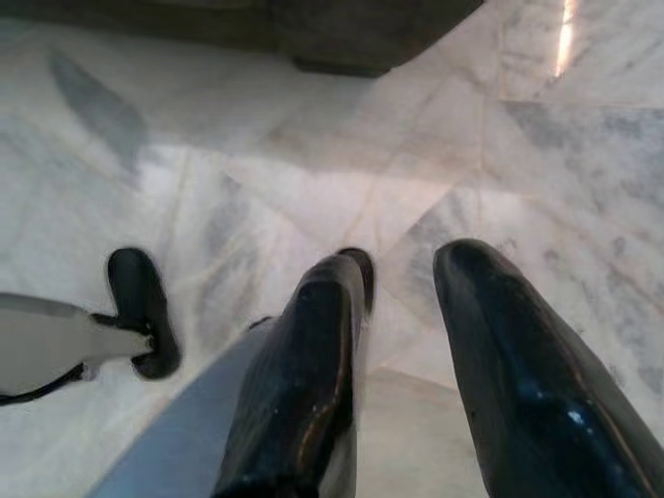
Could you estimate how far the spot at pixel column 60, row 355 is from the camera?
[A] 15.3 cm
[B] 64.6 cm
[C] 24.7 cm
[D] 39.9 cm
D
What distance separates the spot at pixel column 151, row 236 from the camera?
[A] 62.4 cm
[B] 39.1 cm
A
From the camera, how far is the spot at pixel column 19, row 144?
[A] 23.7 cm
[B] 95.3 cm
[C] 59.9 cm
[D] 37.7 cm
C
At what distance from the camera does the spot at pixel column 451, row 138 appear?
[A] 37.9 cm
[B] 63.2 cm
B
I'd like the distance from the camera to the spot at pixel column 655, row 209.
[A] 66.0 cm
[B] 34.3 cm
A
